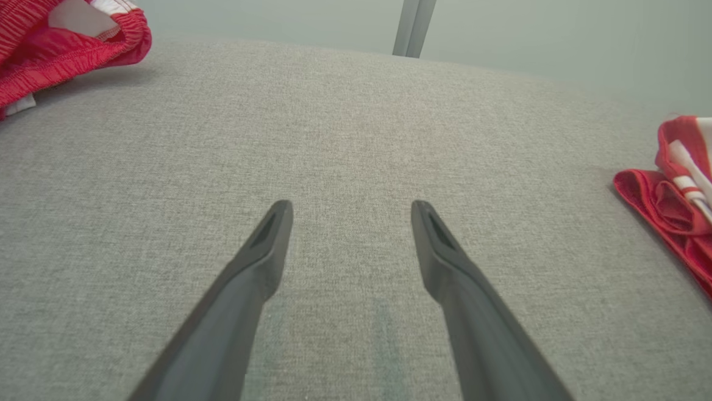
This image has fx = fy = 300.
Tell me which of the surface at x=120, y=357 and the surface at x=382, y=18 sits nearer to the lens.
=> The surface at x=120, y=357
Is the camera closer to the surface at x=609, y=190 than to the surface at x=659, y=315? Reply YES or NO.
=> NO
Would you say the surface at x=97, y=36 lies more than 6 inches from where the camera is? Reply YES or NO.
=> YES
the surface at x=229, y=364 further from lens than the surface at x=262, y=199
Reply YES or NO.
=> NO
